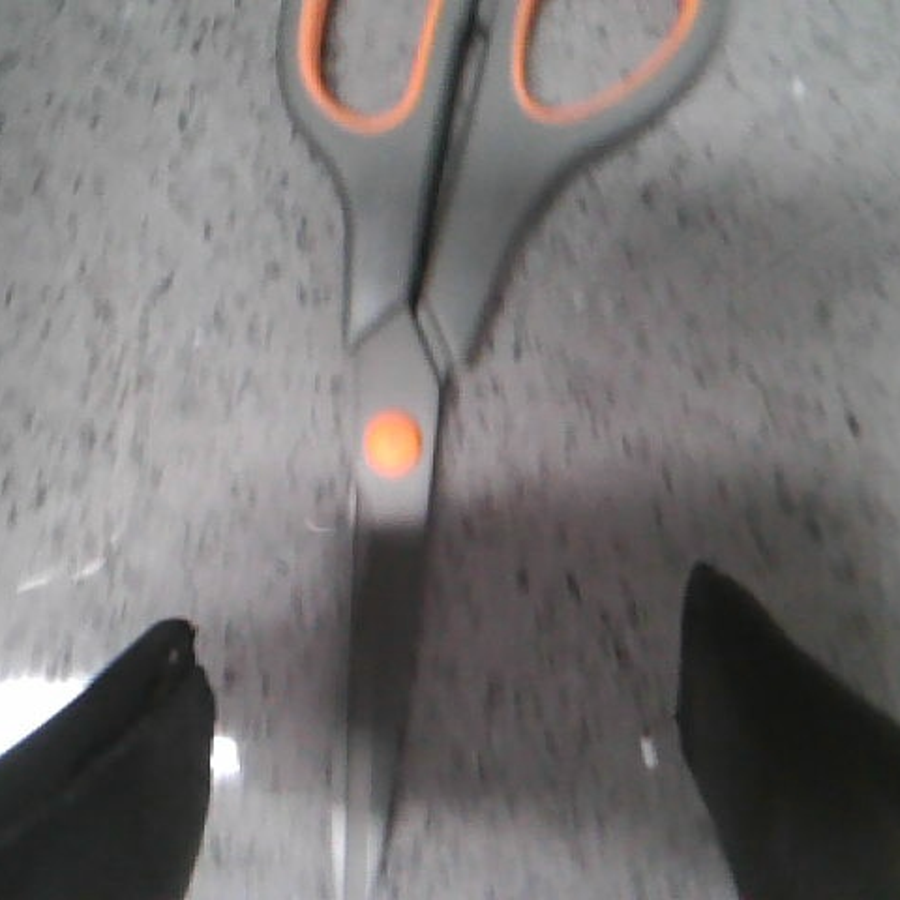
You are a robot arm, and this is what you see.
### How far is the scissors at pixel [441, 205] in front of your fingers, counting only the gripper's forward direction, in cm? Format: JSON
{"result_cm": 7.2}

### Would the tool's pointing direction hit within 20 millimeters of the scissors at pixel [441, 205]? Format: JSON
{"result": false}

